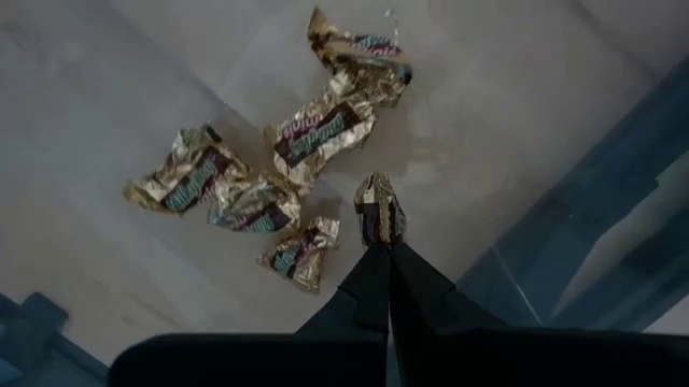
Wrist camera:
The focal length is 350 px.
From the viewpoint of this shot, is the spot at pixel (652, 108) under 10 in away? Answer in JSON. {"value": true}
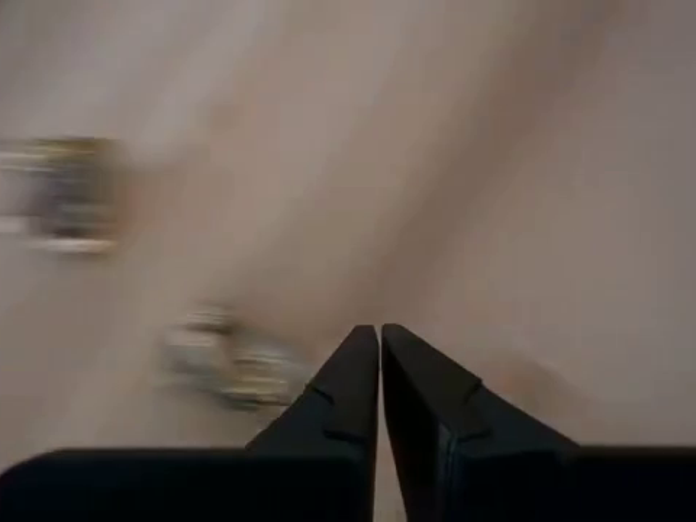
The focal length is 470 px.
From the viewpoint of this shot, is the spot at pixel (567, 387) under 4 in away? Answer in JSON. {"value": false}
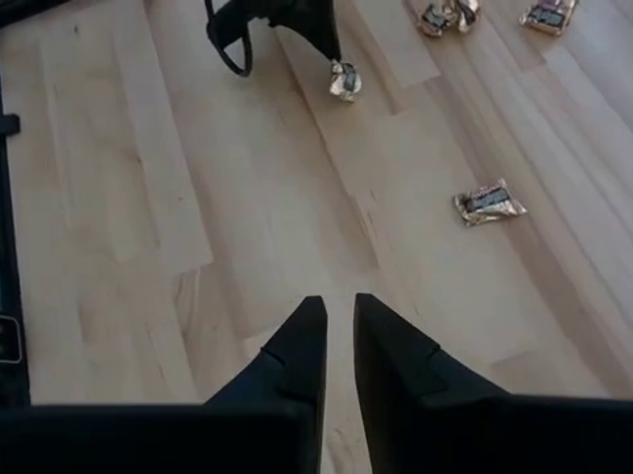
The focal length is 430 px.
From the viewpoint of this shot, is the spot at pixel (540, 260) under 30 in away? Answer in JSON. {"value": true}
